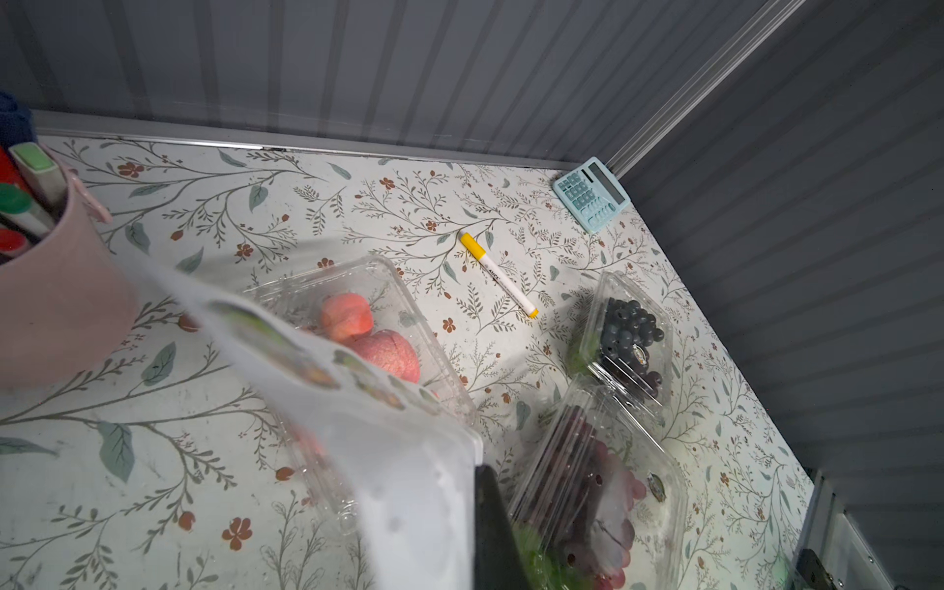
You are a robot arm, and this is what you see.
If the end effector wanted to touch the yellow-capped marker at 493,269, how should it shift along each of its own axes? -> right 1.1 in, then down 3.3 in, then forward 13.6 in
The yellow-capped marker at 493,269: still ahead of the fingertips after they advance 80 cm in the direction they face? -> no
